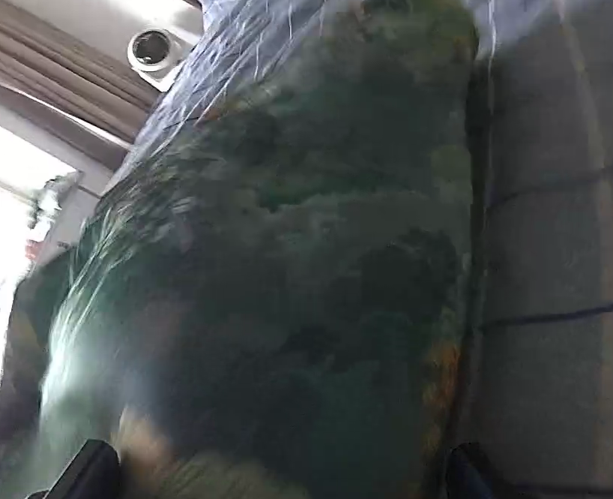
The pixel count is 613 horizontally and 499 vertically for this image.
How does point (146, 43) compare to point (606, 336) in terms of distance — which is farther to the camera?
point (146, 43)

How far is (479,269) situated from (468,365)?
1.38 inches

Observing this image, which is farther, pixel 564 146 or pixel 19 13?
pixel 19 13

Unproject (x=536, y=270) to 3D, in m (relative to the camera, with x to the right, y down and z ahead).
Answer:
(0.080, 0.005, 0.146)

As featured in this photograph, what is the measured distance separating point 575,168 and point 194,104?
0.732 m

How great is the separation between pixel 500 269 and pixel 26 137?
230.2cm

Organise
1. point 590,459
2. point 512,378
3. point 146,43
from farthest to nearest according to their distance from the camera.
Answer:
point 146,43
point 512,378
point 590,459

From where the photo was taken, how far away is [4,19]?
5.687ft

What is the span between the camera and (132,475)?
9.4cm

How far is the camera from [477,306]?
0.505ft

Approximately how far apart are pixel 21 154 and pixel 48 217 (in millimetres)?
384

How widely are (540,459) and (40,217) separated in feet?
8.041

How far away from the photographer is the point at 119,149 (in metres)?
2.079

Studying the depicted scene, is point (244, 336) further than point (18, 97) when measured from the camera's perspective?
No

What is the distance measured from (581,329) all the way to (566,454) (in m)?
0.039

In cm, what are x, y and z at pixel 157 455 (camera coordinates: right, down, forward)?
(-3.4, 4.6, 9.4)

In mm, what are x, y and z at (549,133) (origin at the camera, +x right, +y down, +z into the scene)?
(100, -51, 169)

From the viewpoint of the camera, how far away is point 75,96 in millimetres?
1932

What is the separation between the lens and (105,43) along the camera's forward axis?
1.987 m

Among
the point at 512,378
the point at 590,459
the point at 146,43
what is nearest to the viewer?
the point at 590,459

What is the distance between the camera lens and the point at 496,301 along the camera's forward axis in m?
0.152

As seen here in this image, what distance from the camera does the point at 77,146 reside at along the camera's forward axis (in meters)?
2.027

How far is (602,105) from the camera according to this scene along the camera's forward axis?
0.153 m
